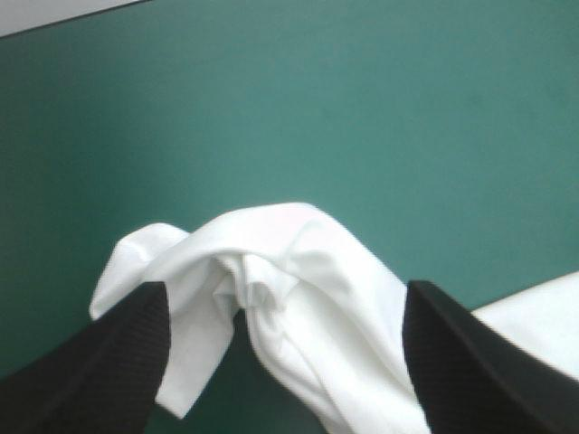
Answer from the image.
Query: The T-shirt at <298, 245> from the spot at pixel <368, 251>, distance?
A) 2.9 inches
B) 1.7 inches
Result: B)
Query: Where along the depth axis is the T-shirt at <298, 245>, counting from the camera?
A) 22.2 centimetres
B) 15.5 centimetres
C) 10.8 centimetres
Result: A)
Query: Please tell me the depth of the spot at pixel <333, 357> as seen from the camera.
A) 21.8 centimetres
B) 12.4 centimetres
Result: A)
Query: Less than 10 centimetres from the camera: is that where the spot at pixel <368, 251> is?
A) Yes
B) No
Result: B)
